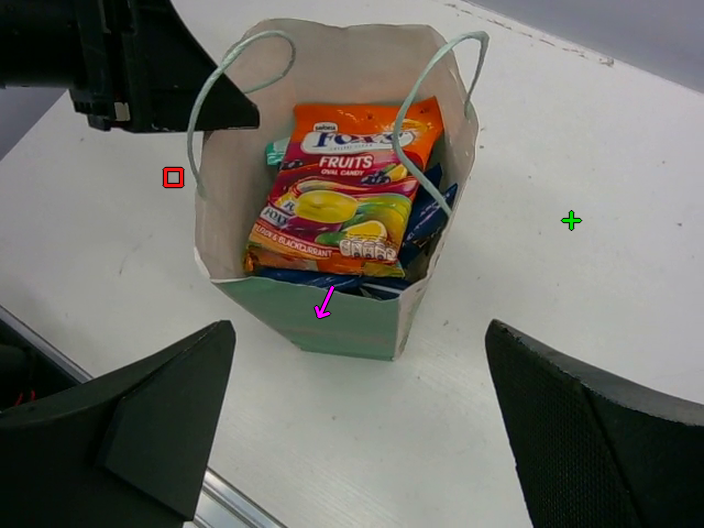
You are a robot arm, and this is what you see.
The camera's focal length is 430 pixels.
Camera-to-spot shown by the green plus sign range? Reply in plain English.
Maybe 0.508 metres.
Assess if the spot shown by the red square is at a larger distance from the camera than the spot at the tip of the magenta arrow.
Yes.
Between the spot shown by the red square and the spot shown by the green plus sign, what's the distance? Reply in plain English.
~0.503 metres
